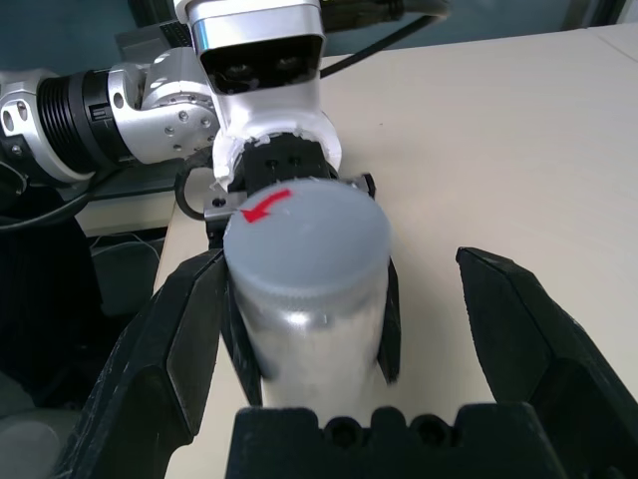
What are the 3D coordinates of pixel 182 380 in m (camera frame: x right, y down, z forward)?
(-0.027, 0.029, 0.081)

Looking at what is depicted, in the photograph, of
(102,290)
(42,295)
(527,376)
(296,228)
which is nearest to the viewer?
(527,376)

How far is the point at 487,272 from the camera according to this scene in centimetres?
10.3

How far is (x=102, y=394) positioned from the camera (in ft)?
0.228

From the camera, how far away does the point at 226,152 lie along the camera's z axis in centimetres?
17.7

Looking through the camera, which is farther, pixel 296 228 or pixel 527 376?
pixel 296 228

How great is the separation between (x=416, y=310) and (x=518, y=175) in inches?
7.52

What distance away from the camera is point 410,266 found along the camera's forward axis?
30.5 centimetres

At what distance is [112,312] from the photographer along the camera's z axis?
0.963m

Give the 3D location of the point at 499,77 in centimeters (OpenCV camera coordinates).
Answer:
(25.1, -21.7, 52.0)

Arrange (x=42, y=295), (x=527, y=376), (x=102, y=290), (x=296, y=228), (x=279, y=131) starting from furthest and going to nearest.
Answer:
(x=102, y=290) > (x=42, y=295) > (x=279, y=131) > (x=296, y=228) > (x=527, y=376)

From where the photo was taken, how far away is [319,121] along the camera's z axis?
17.8 cm

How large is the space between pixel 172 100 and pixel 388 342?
0.489 feet

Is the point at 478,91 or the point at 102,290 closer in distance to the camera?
the point at 478,91

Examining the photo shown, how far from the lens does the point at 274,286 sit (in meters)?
0.103

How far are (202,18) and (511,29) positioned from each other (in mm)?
1586

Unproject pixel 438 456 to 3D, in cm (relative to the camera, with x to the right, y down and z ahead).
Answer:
(1.8, 3.1, 5.5)

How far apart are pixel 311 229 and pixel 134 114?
131mm

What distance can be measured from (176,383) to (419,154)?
1.250 feet

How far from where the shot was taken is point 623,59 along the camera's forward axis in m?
0.516

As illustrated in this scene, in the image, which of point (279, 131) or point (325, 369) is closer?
point (325, 369)

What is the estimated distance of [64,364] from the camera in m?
0.787
